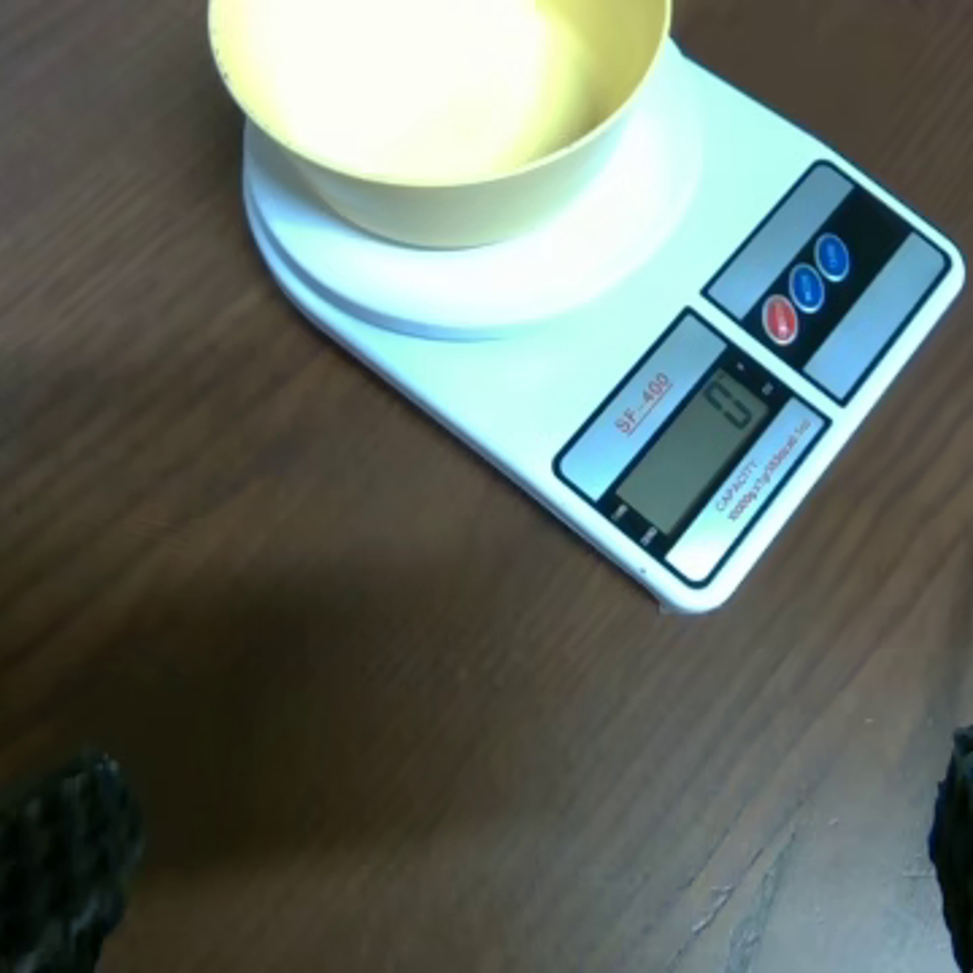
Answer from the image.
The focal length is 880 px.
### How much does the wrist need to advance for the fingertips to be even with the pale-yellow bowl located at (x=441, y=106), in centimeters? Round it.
21 centimetres

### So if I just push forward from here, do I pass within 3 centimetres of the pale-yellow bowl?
no

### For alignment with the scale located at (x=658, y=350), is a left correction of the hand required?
no

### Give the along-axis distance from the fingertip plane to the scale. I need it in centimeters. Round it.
18 centimetres

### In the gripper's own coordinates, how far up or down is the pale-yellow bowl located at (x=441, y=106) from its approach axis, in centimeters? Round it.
up: 6 centimetres

